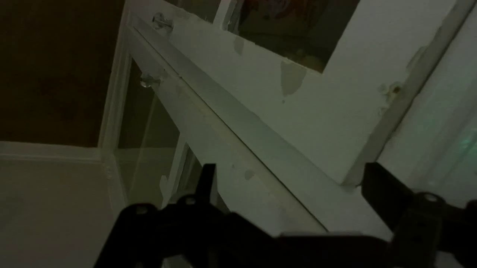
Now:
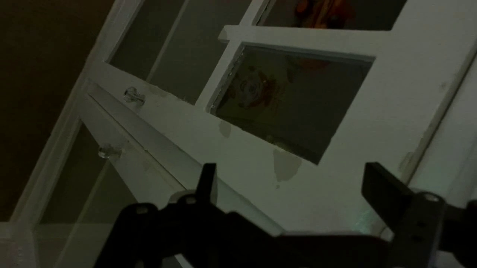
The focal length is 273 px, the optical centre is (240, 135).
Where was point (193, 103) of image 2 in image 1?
[212, 22]
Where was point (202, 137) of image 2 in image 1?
[220, 57]
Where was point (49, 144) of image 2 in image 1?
[112, 80]
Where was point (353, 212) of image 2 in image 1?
[352, 122]
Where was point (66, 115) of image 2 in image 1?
[120, 51]
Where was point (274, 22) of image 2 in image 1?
out of view
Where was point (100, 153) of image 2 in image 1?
[141, 83]
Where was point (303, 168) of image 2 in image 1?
[307, 79]
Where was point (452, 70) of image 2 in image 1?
out of view
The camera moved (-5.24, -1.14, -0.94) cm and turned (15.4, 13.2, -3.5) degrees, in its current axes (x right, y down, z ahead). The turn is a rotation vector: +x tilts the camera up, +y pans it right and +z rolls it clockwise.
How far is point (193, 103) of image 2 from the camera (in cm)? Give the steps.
In image 1: (212, 22)
Lens distortion: small
Without the rotation = (212, 22) rotated by (-15.4, -13.2, 3.5) degrees = (155, 95)
Shift in x = 155 − 193 = -38 px
Pixels from centre = 155 − 240 = -85 px
Depth = (focal length × move right − pixels from centre × move ahead) ÷ shift = (273 × (-5.24) − (-85) × (-0.94)) ÷ (-38) = (-1430.52 − 79.9) ÷ (-38) = -1510.42 ÷ (-38) = 39.7 cm
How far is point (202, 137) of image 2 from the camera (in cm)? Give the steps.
In image 1: (220, 57)
Lens distortion: small
Without the rotation = (220, 57) rotated by (-15.4, -13.2, 3.5) degrees = (159, 128)
Shift in x = 159 − 202 = -43 px
Pixels from centre = 159 − 240 = -81 px
Depth = (focal length × move right − pixels from centre × move ahead) ÷ shift = (273 × (-5.24) − (-81) × (-0.94)) ÷ (-43) = (-1430.52 − 76.14) ÷ (-43) = -1506.66 ÷ (-43) = 35.0 cm
